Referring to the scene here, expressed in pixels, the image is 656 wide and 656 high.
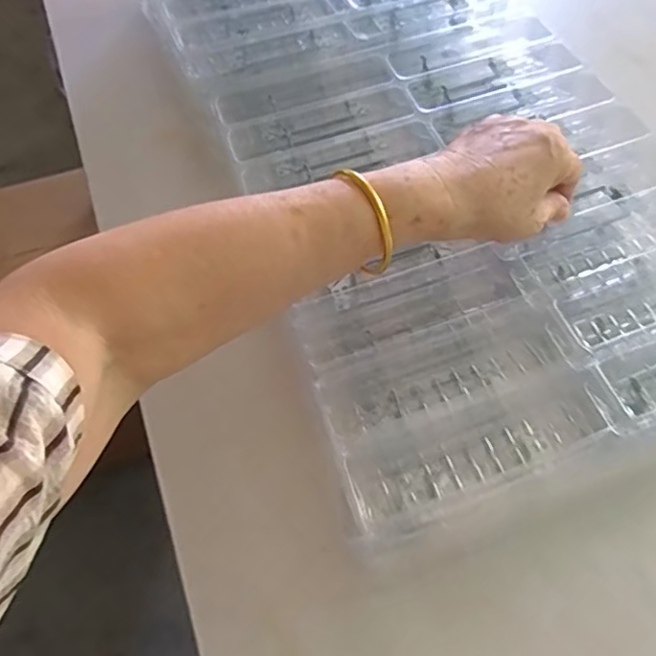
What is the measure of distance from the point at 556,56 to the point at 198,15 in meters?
0.351

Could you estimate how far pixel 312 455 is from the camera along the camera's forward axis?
451mm

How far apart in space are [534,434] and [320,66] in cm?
40.6

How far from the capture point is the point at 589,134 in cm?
50.2

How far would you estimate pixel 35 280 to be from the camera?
1.021ft

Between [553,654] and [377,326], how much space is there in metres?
0.242

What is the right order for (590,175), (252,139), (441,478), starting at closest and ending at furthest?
(441,478), (590,175), (252,139)

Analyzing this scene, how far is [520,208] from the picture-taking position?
354 mm

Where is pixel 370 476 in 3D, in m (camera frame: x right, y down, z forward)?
(0.028, 0.092, 0.365)

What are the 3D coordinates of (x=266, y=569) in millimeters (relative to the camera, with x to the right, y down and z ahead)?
(-42, 170, 424)

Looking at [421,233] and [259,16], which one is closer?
[421,233]

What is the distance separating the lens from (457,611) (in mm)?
384

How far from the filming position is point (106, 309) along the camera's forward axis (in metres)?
0.308

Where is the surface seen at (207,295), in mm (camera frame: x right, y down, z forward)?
(-64, -18, 322)

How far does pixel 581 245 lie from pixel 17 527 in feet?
1.313

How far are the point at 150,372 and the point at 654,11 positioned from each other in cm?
75.1

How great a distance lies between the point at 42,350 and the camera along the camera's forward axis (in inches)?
11.37

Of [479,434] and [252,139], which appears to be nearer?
[479,434]

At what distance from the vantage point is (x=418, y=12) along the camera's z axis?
0.580 metres

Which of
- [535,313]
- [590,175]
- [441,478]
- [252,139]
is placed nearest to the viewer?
[441,478]

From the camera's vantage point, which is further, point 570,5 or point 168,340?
point 570,5

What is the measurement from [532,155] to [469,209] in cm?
5.9

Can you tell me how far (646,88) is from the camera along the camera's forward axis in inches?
25.54
